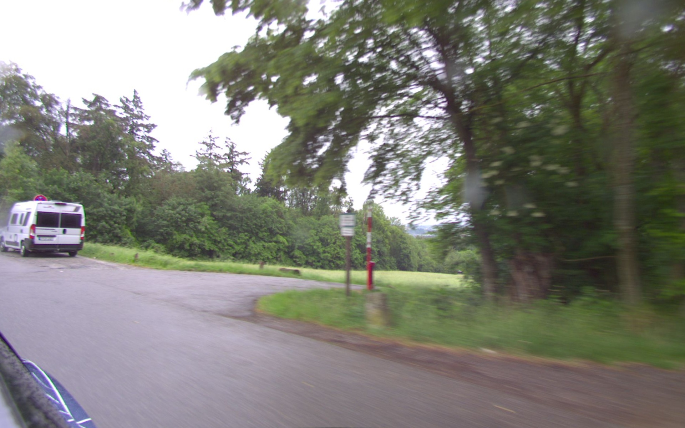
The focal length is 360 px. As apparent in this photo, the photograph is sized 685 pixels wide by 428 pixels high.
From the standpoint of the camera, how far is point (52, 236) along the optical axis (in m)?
15.7

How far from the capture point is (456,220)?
1746 centimetres

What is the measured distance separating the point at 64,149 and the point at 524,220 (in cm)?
6104

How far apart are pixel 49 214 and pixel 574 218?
19.5m

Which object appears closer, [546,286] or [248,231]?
[546,286]

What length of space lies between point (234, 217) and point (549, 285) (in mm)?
66912

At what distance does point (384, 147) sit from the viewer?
39.9ft

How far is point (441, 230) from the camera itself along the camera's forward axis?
15.2 metres

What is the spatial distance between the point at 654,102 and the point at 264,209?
70.4m

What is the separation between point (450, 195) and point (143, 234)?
5538 cm

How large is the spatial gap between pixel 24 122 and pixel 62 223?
4701 centimetres

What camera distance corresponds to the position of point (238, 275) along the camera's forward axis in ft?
44.8

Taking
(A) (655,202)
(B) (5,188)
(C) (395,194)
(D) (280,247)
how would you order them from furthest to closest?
(D) (280,247) > (B) (5,188) > (C) (395,194) > (A) (655,202)

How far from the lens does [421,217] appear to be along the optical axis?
1420 centimetres

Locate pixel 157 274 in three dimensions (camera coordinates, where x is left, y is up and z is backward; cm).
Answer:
(620, -205, -1228)

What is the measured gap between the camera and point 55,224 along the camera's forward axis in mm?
15849

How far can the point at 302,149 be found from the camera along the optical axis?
7754 millimetres

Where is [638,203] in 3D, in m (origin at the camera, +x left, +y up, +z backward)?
(-5.89, 0.17, -6.96)

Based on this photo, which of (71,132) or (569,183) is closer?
(569,183)

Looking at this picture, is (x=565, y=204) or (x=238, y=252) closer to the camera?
(x=565, y=204)

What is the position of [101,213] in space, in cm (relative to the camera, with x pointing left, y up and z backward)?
(3200, -15, -4840)

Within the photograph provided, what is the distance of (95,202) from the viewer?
49.3 m

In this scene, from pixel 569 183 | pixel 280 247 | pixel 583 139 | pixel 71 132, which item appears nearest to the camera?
pixel 569 183
